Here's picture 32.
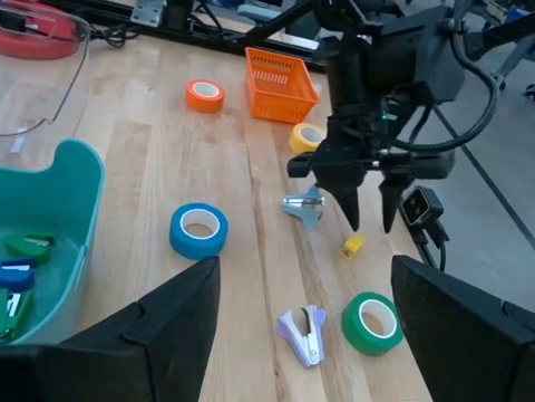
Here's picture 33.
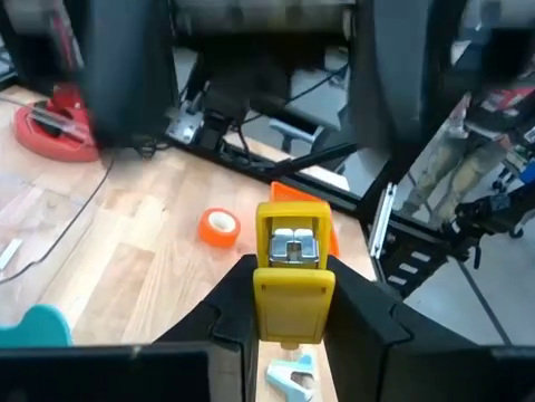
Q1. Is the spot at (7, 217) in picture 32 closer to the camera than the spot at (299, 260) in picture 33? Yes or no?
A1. no

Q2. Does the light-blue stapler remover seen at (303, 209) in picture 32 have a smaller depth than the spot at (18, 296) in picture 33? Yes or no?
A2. no

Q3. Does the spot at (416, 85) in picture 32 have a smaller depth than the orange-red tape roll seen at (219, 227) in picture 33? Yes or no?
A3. yes

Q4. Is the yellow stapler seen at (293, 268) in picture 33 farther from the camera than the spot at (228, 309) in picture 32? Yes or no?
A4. no

